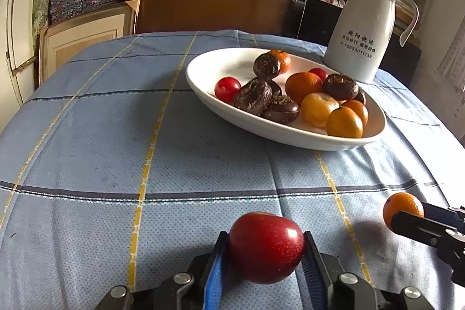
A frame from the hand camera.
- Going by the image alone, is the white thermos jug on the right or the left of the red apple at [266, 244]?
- Right.
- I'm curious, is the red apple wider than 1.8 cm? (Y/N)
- Y.
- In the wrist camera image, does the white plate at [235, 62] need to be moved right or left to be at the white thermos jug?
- Right.
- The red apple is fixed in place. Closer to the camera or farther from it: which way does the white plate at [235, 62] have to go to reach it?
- Closer.
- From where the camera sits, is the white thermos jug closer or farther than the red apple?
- Farther.
